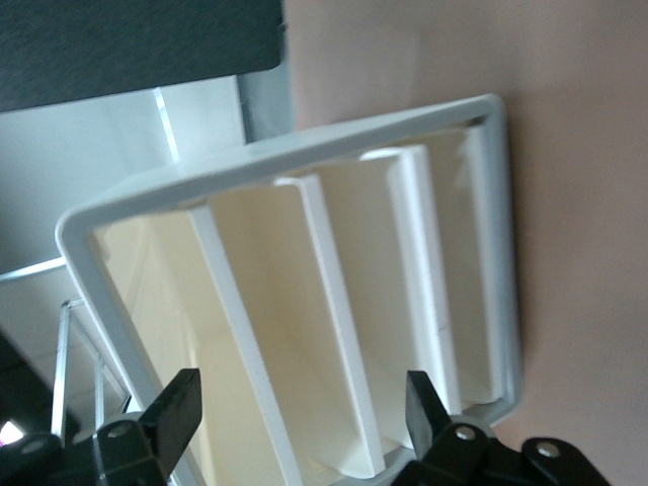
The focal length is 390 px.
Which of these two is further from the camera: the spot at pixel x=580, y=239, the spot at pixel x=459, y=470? The spot at pixel x=580, y=239
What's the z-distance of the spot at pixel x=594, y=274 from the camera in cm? 25.9 centimeters
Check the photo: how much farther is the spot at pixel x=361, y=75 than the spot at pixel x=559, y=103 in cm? 20.9 centimeters
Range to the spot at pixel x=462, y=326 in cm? 34.5 centimeters
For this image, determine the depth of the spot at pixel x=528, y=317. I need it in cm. 32.6 centimeters
